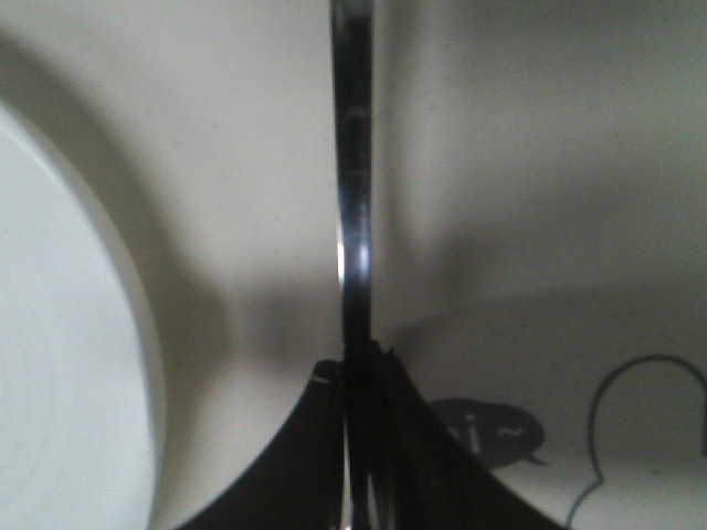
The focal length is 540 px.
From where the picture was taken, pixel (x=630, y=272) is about 119 mm away.
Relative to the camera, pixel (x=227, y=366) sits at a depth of 138 mm.
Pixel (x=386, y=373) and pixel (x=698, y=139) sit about 80 mm from each other.
